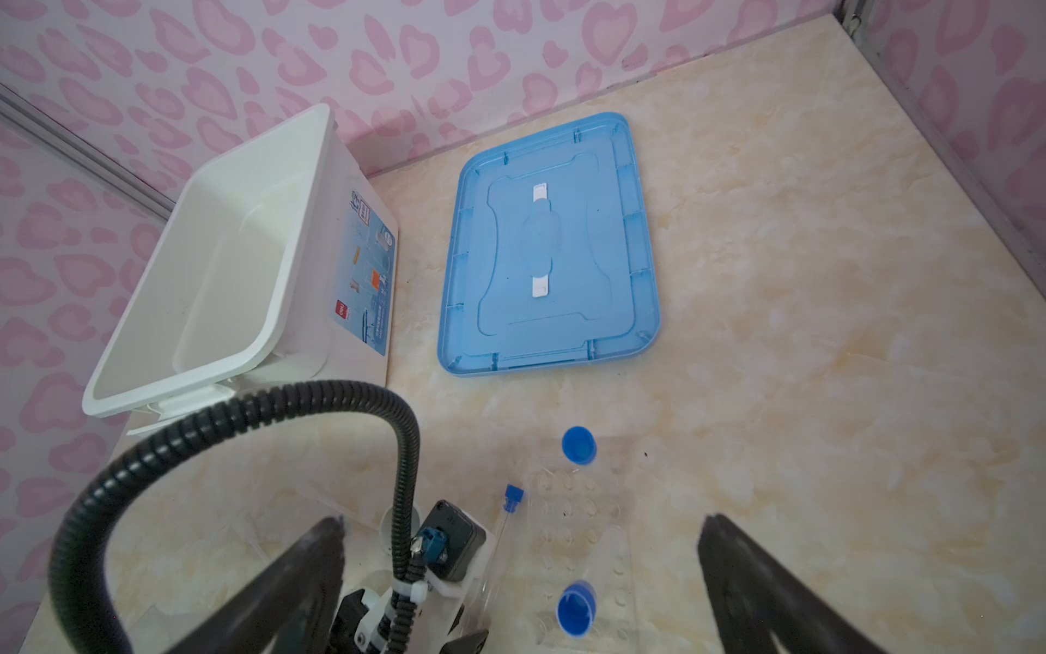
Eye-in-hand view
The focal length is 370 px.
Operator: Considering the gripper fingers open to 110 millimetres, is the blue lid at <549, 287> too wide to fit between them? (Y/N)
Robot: Y
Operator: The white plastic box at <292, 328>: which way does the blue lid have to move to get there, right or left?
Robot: left
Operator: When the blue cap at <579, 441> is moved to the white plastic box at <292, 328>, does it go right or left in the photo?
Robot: left
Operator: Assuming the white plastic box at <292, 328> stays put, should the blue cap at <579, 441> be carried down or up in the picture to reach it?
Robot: up
